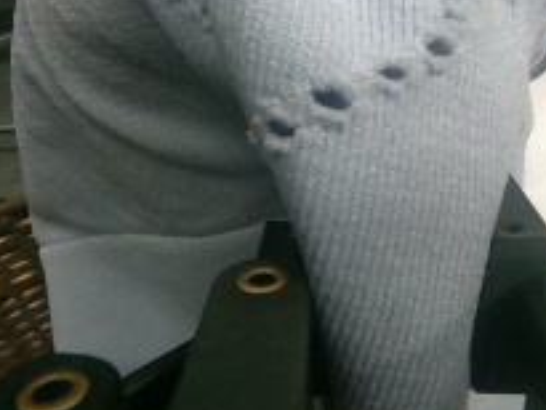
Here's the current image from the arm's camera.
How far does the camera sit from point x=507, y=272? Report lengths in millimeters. 77mm
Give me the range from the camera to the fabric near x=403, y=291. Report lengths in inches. 2.9in
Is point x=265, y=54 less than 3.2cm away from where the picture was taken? no
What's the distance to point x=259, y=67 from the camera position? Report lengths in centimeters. 7.4cm
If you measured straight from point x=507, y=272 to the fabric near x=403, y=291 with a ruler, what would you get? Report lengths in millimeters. 16mm
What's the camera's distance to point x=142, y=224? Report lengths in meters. 0.123m
